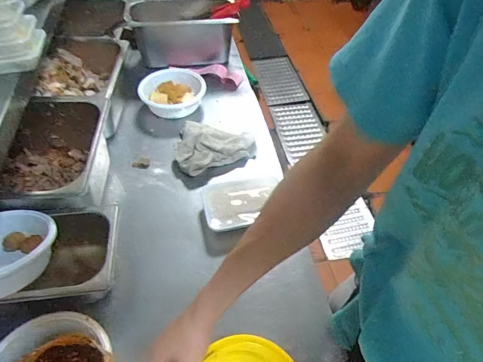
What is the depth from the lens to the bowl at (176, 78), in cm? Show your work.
Edges: (137, 92), (206, 92)
Physical size parallel to the image plane ≈ 18.0 cm
Size in pixels = 206 - 137 = 69 px
Focal length ≈ 350 px
Distance from the camera = focal length × physical size / size in pixels = 350 × 18.0 / 69 = 91.3 cm
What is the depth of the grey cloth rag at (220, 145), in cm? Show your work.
Edges: (177, 142), (253, 157)
Physical size parallel to the image plane ≈ 18.1 cm
Size in pixels = √((253 - 177)² + (157 - 142)²) = 77 px
Distance from the camera = focal length × physical size / size in pixels = 350 × 18.1 / 77 = 82.3 cm
